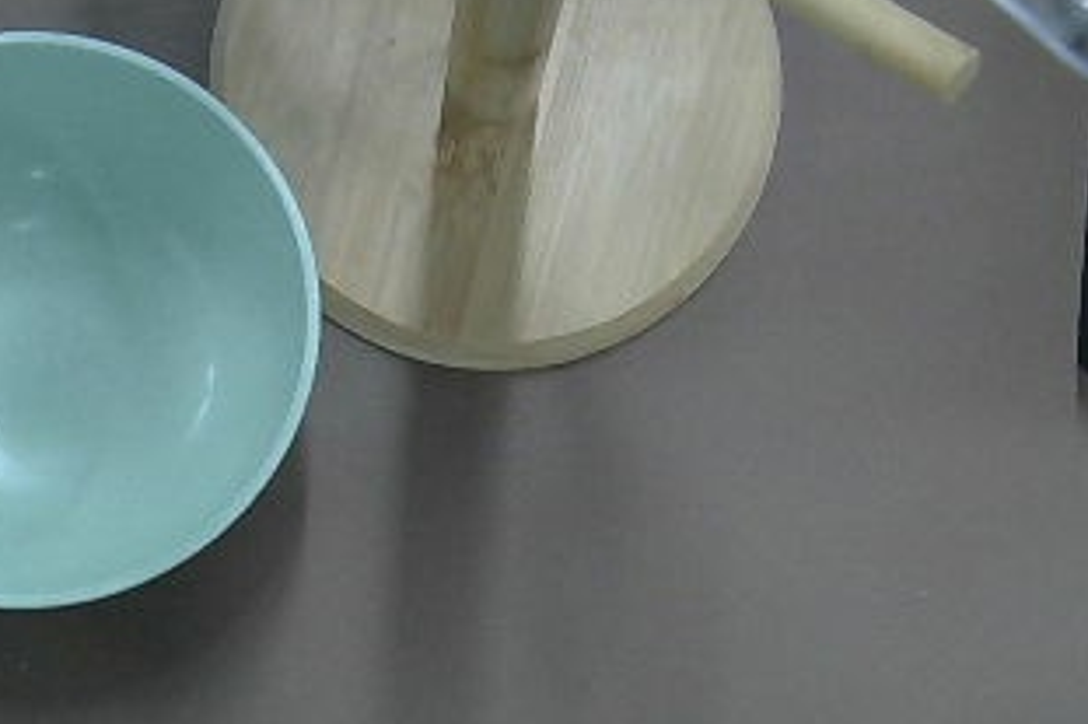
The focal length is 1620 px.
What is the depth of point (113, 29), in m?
0.43
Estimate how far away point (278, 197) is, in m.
0.37
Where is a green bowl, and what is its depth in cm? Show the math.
Position in the image: (29, 292)
Edge pixels: (24, 33), (24, 606)
Span in pixels = 606 − 33 = 573 px
Real span ≈ 13.4 cm
Distance from the camera = focal length × real span / span in pixels = 1620 × 13.4 / 573 = 37.9 cm
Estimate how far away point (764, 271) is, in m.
0.43
